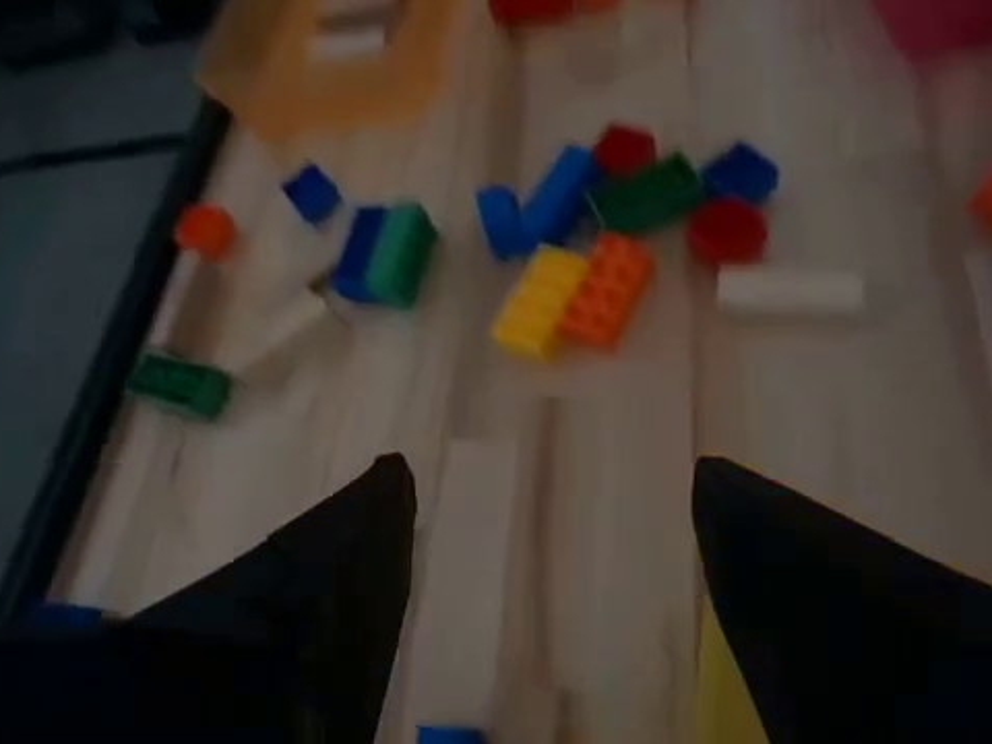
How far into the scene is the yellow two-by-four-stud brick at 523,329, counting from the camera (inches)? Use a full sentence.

The yellow two-by-four-stud brick at 523,329 lies at roughly 15.0 in from the camera.

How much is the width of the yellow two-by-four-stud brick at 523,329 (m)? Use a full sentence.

The physical width of the yellow two-by-four-stud brick at 523,329 comes out to 0.033 m.

